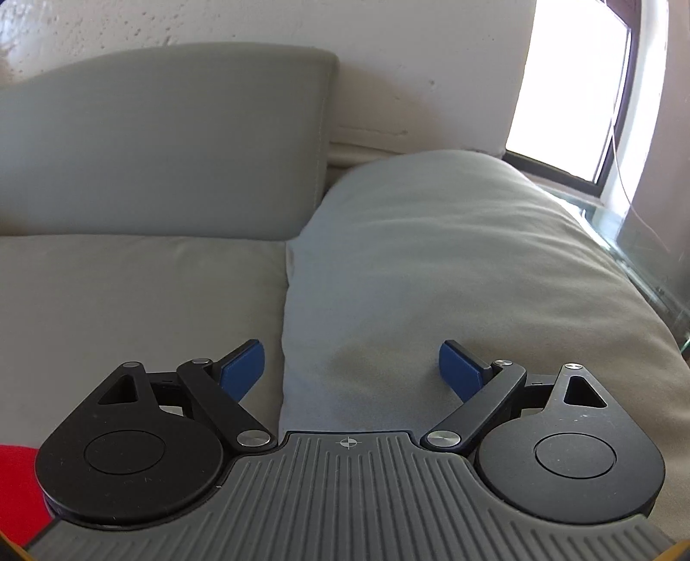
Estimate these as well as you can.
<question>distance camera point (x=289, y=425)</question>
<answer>17.5 cm</answer>
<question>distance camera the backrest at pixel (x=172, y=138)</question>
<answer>32.8 cm</answer>
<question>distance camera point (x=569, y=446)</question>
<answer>5.0 cm</answer>
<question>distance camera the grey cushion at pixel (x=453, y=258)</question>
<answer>22.3 cm</answer>
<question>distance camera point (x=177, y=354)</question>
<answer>20.7 cm</answer>
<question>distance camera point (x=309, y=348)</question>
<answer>21.3 cm</answer>
